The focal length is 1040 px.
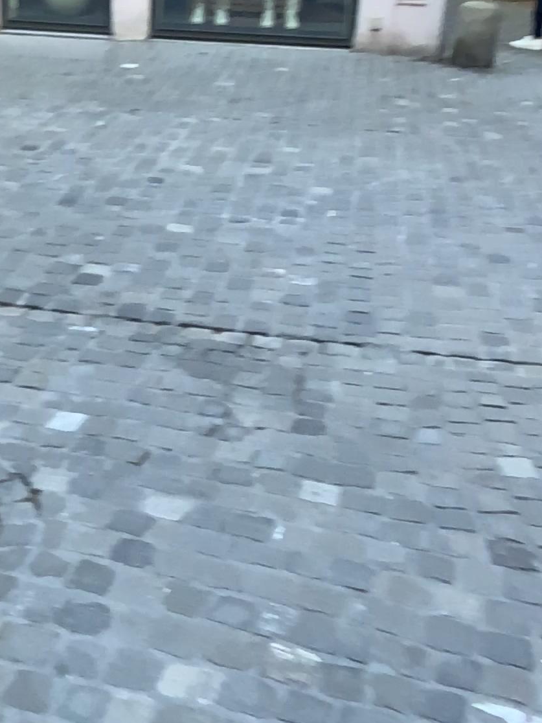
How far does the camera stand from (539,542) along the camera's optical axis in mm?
2308

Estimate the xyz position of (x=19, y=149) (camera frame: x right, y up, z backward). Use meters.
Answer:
(-1.19, 1.00, -4.83)

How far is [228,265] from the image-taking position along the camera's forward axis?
374 centimetres

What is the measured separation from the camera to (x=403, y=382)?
9.84ft

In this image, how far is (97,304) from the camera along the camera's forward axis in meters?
3.34

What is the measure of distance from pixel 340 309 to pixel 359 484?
1.09m

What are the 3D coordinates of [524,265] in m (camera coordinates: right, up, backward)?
(0.95, 0.36, -3.96)

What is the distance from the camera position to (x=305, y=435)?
2.66 metres

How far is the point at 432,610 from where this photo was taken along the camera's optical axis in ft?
6.75

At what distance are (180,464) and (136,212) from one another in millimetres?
1932

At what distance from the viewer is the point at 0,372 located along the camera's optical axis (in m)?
2.85

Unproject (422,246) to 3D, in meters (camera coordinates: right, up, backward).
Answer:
(0.59, 0.45, -4.08)

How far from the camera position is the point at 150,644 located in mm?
1900

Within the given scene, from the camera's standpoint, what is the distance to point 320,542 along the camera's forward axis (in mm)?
2237
